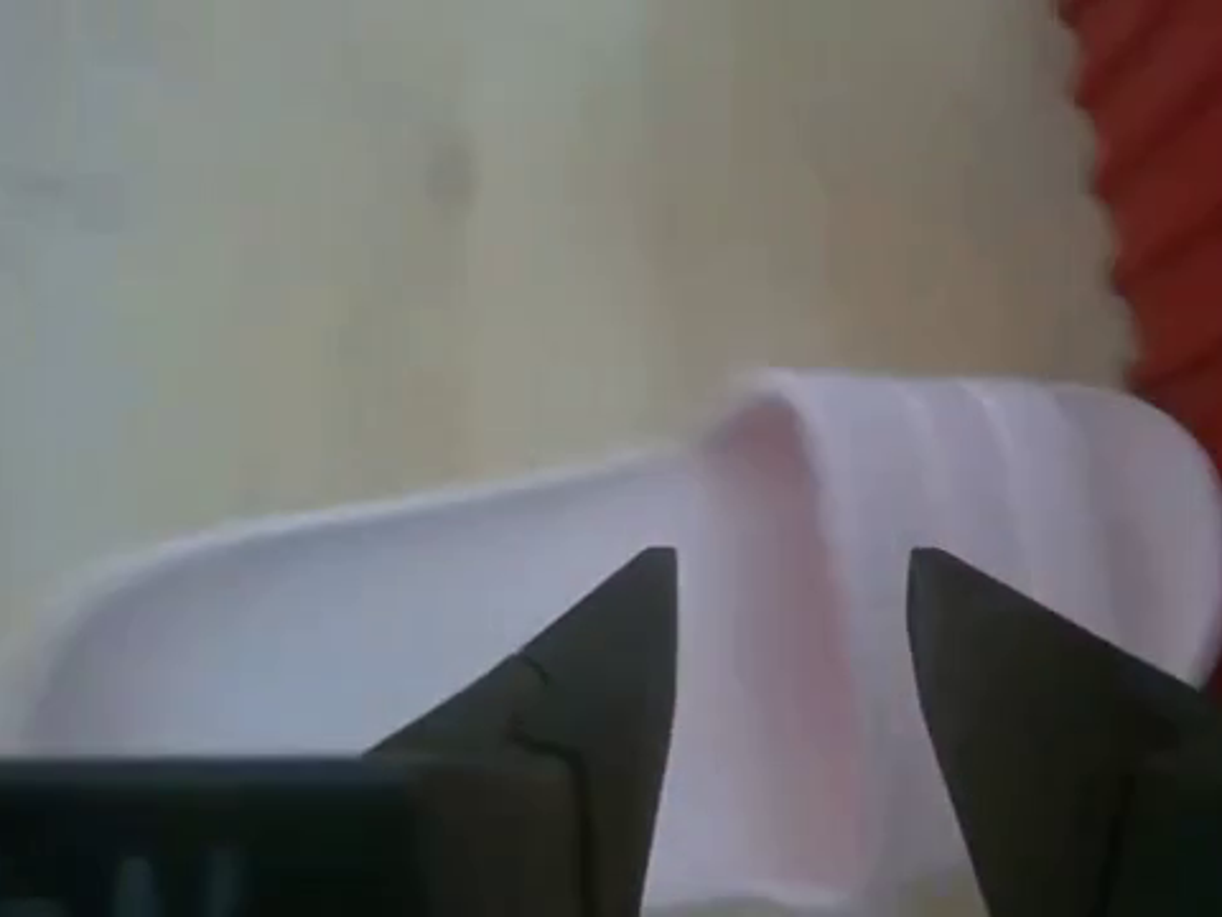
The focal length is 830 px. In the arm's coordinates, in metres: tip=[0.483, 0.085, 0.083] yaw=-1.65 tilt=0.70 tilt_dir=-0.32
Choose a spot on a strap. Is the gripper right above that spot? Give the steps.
Strap: at (983, 485)
Going straight down, the gripper lands at: (697, 652)
Error right in the image ≈ 0.047 m
Error up in the image ≈ 0.028 m
Image right, in the arm's axes = (cos(yaw), sin(yaw)) = (cos(-1.65), sin(-1.65)) = (-0.079, -0.997)
Image up, in the arm's axes = (-sin(yaw), cos(yaw)) = (0.997, -0.079)
Move = error right × image right + error up × image up = 0.047 × (-0.079, -0.997) + 0.028 × (0.997, -0.079) = (0.024, -0.049) m
Goal = tip + move = (0.483, 0.085) + (0.024, -0.049) = (0.507, 0.036) m
Distance to move = √(0.024² + (-0.049)²) = 0.055 m
Lined up (within 0.02 m)? 0.055 ≥ 0.02, so no
